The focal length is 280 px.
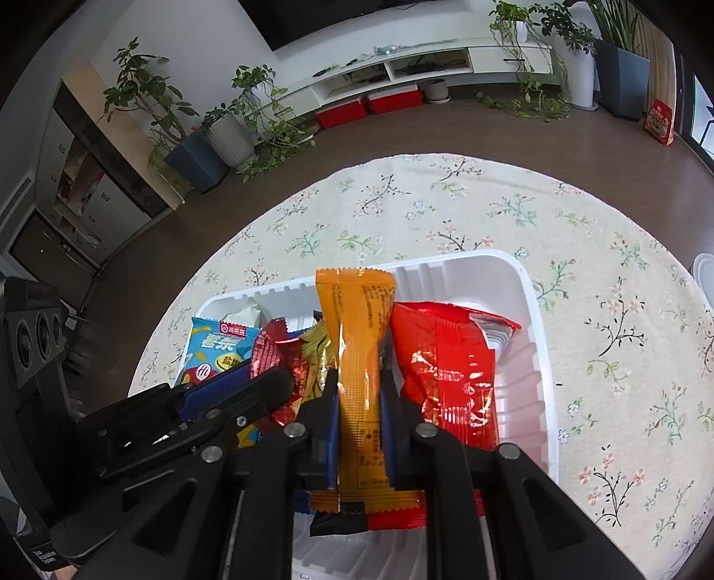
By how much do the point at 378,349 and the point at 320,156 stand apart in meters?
1.675

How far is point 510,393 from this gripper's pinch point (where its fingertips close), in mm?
87

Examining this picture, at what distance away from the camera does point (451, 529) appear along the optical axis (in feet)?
0.135

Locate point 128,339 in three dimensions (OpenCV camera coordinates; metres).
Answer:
(-1.719, 0.217, 1.501)

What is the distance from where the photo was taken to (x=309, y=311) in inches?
8.36

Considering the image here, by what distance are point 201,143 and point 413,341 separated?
244.6 centimetres

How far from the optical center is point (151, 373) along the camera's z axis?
0.271m

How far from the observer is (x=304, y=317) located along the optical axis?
0.713 feet

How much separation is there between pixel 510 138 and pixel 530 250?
126.5cm

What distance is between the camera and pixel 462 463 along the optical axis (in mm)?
60

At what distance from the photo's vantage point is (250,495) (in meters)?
0.049

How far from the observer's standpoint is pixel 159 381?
0.256 metres

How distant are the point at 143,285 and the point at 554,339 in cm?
251.3

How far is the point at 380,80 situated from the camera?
131.2 centimetres

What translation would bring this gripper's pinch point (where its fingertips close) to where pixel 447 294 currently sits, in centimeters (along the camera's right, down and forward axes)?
(5.9, -4.7, 4.7)

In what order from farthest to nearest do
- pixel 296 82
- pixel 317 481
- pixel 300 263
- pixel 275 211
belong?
pixel 296 82 > pixel 275 211 > pixel 300 263 > pixel 317 481

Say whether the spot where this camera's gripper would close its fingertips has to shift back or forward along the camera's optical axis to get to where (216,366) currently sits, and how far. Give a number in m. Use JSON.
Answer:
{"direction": "forward", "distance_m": 0.027}

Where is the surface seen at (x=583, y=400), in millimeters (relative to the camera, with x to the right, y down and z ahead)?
(134, 54, 115)

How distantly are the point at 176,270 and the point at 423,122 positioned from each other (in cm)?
183.2

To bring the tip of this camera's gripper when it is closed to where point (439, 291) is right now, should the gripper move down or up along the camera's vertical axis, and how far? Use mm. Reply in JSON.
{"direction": "up", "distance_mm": 49}

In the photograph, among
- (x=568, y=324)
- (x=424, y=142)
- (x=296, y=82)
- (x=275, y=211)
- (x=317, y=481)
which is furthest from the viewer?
(x=296, y=82)

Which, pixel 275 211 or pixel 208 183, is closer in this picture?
pixel 275 211

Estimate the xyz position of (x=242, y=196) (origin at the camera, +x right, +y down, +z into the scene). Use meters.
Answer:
(-0.793, -0.783, 1.639)

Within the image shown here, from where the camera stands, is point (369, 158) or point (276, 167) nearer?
point (369, 158)

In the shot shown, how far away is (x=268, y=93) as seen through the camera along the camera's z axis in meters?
1.346

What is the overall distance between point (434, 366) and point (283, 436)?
6.8 centimetres
